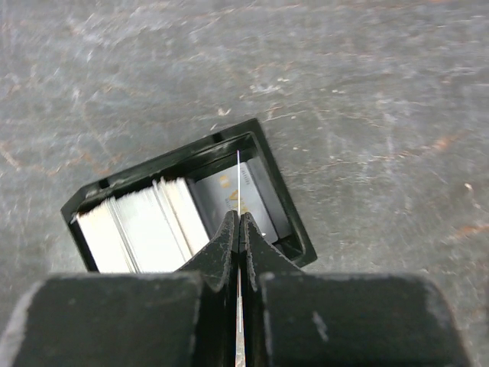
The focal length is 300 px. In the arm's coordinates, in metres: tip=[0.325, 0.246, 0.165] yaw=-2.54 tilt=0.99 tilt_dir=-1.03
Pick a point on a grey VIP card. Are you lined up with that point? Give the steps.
Grey VIP card: at (216, 191)
Spot straight below the gripper: (226, 217)
Error right in the image ~ -0.010 m
Error up in the image ~ 0.026 m
Image right, in the arm's axes = (cos(yaw), sin(yaw)) = (cos(-2.54), sin(-2.54)) = (-0.824, -0.566)
Image up, in the arm's axes = (-sin(yaw), cos(yaw)) = (0.566, -0.824)
Move = error right * image right + error up * image up = -0.010 * (-0.824, -0.566) + 0.026 * (0.566, -0.824) = (0.023, -0.016) m
Target = tip + move = (0.325, 0.246) + (0.023, -0.016) = (0.348, 0.230) m
Length of the move = sqrt(0.023**2 + (-0.016)**2) = 0.028 m
Lined up (within 0.02 m)? 0.028 >= 0.02, so no
